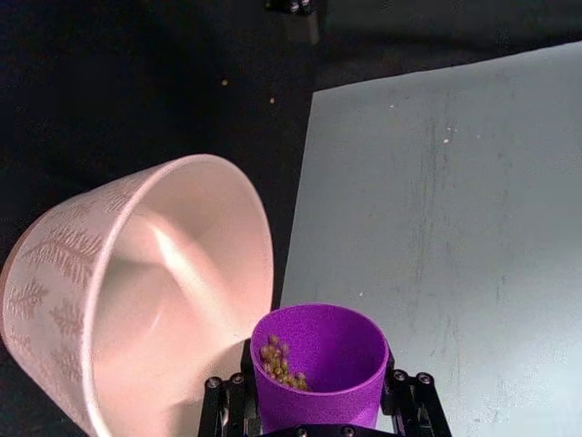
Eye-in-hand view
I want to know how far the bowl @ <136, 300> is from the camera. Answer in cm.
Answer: The distance from the camera to the bowl @ <136, 300> is 20.9 centimetres.
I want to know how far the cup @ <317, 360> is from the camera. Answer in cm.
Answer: The distance from the camera to the cup @ <317, 360> is 16.4 centimetres.
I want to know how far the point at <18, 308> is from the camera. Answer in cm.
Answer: The distance from the camera to the point at <18, 308> is 13.7 centimetres.
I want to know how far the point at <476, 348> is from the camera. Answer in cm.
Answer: The distance from the camera to the point at <476, 348> is 60.4 centimetres.
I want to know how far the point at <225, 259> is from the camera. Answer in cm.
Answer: The distance from the camera to the point at <225, 259> is 22.5 centimetres.
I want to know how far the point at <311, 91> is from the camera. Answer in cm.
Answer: The distance from the camera to the point at <311, 91> is 50.1 centimetres.
